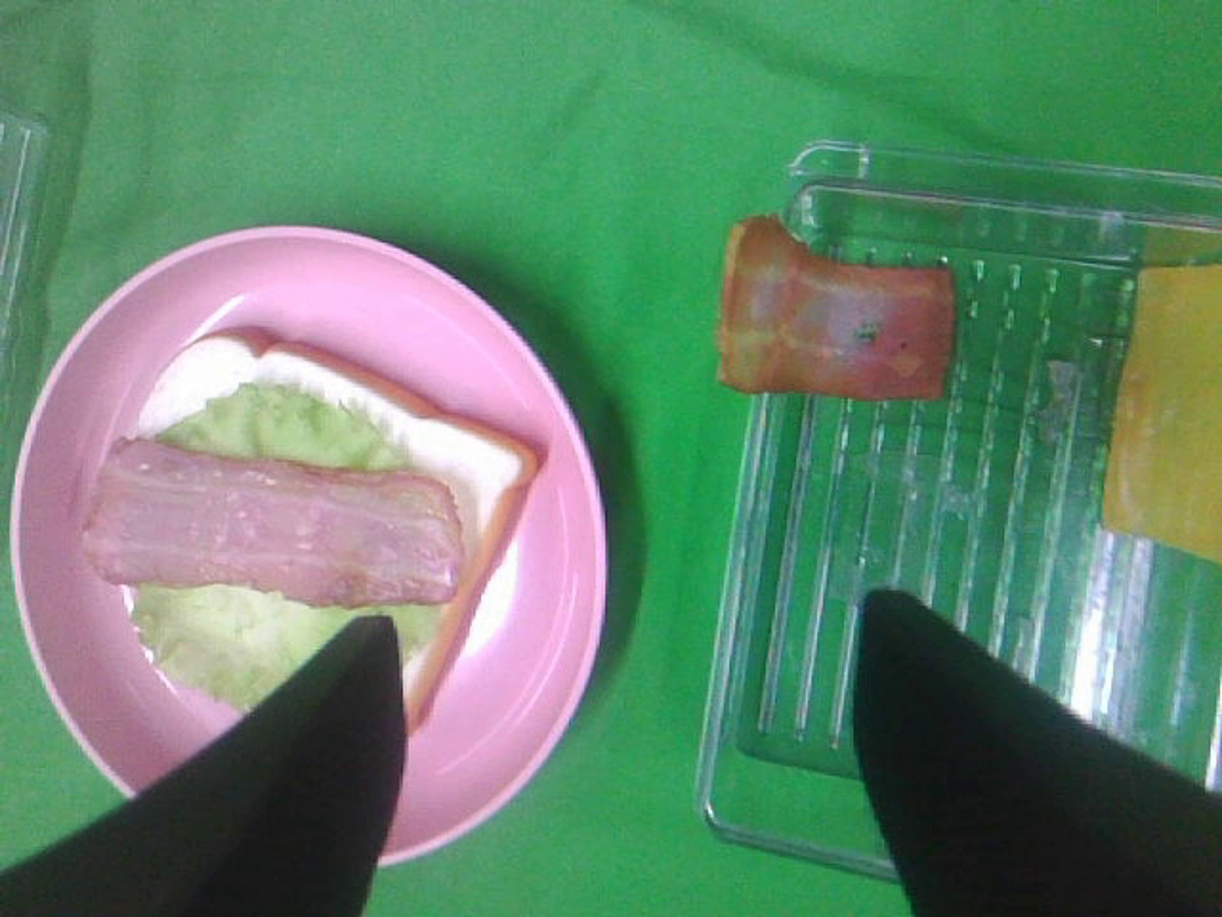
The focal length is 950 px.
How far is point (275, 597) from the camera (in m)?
0.317
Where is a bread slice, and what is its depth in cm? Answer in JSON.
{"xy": [485, 467], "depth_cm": 30.6}
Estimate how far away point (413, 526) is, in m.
0.302
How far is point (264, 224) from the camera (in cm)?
34.7
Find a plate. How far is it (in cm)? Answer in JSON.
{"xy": [346, 295], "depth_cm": 33.0}
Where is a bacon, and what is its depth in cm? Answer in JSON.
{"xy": [325, 535], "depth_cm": 30.9}
